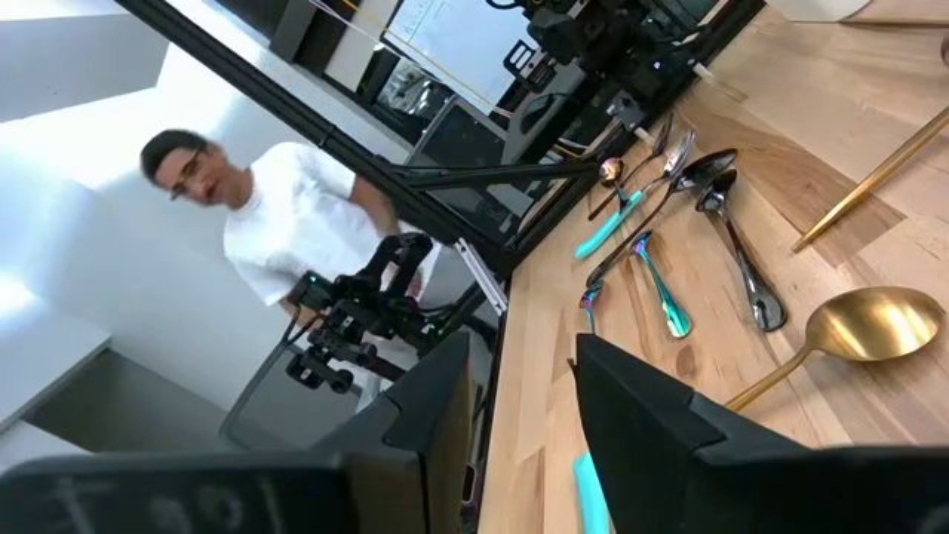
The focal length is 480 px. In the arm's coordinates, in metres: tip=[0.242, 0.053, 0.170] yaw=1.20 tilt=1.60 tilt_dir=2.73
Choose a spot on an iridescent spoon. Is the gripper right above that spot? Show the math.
Iridescent spoon: at (676, 318)
Where the gripper would land: below the picture
Gap right in the picture ~ 0.007 m
Gap up in the picture ~ 0.247 m
Picture right, in the arm's axes = (cos(yaw), sin(yaw)) = (cos(1.20), sin(1.20)) = (0.362, 0.932)
Picture up, in the arm's axes = (-sin(yaw), cos(yaw)) = (-0.932, 0.362)
Move = gap right * picture right + gap up * picture up = 0.007 * (0.362, 0.932) + 0.247 * (-0.932, 0.362) = (-0.228, 0.096) m
New position = tip + move = (0.242, 0.053) + (-0.228, 0.096) = (0.014, 0.149) m
Length of the move = sqrt((-0.228)**2 + 0.096**2) = 0.247 m
Lined up (within 0.02 m)? 0.247 >= 0.02, so no
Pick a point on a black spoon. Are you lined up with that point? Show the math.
Black spoon: at (768, 313)
Where the gripper would land: below the picture
Gap right in the picture ~ 0.050 m
Gap up in the picture ~ 0.181 m
Picture right, in the arm's axes = (cos(yaw), sin(yaw)) = (cos(1.20), sin(1.20)) = (0.362, 0.932)
Picture up, in the arm's axes = (-sin(yaw), cos(yaw)) = (-0.932, 0.362)
Move = gap right * picture right + gap up * picture up = 0.050 * (0.362, 0.932) + 0.181 * (-0.932, 0.362) = (-0.151, 0.112) m
New position = tip + move = (0.242, 0.053) + (-0.151, 0.112) = (0.091, 0.165) m
Length of the move = sqrt((-0.151)**2 + 0.112**2) = 0.188 m
Lined up (within 0.02 m)? 0.188 >= 0.02, so no
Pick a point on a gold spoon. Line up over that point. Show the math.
Gold spoon: at (875, 324)
Where the gripper would land: below the picture
Gap right in the picture ~ 0.075 m
Gap up in the picture ~ 0.118 m
Picture right, in the arm's axes = (cos(yaw), sin(yaw)) = (cos(1.20), sin(1.20)) = (0.362, 0.932)
Picture up, in the arm's axes = (-sin(yaw), cos(yaw)) = (-0.932, 0.362)
Move = gap right * picture right + gap up * picture up = 0.075 * (0.362, 0.932) + 0.118 * (-0.932, 0.362) = (-0.083, 0.113) m
New position = tip + move = (0.242, 0.053) + (-0.083, 0.113) = (0.159, 0.166) m
Length of the move = sqrt((-0.083)**2 + 0.113**2) = 0.140 m
Lined up before moving (within 0.02 m)? 0.140 >= 0.02, so no
